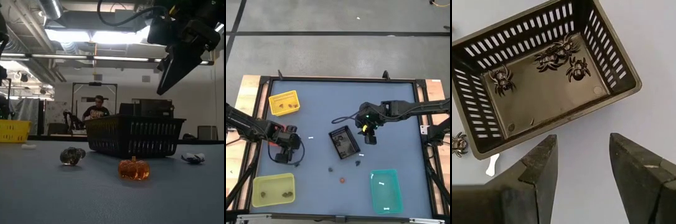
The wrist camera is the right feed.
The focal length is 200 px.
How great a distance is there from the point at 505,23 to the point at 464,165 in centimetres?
15.5

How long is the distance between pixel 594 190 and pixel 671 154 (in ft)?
0.295

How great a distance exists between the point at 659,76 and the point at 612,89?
6.0 centimetres

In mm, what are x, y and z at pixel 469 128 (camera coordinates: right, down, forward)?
(-81, 14, 175)

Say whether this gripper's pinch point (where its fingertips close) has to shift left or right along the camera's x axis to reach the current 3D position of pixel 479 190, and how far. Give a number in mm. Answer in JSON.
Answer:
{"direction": "left", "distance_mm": 25}

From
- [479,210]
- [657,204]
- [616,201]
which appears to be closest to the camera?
[479,210]

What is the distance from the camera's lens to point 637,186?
7.3cm

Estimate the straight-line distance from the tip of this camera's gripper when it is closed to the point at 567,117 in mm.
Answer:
64

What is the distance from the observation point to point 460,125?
23.1cm

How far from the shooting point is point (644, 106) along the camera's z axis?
0.733 feet

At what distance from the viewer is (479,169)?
0.222 meters

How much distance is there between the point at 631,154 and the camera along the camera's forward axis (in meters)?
0.079

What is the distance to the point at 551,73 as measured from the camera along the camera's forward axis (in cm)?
23.3

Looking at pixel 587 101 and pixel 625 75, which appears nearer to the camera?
pixel 625 75

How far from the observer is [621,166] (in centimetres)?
8.8

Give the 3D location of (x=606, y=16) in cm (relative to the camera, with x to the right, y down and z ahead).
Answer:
(3.8, -8.7, 18.5)

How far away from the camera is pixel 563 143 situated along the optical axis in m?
0.221

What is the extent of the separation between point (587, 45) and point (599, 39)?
0.028m

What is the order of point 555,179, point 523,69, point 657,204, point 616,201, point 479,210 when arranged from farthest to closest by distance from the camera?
point 523,69 → point 616,201 → point 555,179 → point 657,204 → point 479,210

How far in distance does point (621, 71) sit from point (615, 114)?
54mm

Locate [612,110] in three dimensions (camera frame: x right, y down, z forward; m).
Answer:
(0.054, -0.002, 0.224)

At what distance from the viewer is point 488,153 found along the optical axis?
0.556 ft

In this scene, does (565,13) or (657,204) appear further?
(565,13)

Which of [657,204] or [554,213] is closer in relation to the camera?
[657,204]

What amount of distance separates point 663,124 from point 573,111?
0.098m

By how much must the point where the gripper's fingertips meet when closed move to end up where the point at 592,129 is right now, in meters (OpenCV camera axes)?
(0.021, 0.001, 0.113)

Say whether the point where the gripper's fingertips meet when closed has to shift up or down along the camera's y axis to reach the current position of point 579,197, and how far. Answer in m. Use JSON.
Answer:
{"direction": "down", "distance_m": 0.071}
